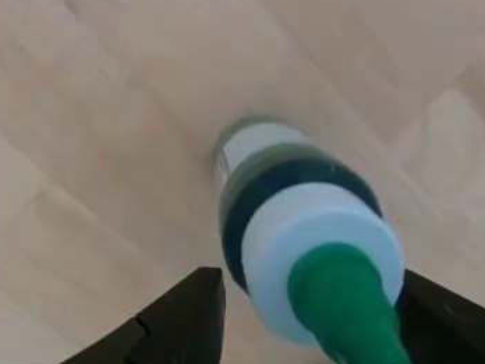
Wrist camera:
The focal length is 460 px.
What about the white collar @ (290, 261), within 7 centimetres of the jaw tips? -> Yes.
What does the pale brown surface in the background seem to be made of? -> Wood or wood-look material
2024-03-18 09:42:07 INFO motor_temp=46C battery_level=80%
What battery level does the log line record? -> 80%
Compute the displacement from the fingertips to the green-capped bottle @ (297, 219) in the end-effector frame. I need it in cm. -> left 0.3, up 2.6, back 2.6
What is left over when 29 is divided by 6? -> 5
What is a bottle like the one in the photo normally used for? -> It is used to hold and pour out a liquid.
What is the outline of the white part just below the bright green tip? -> Round
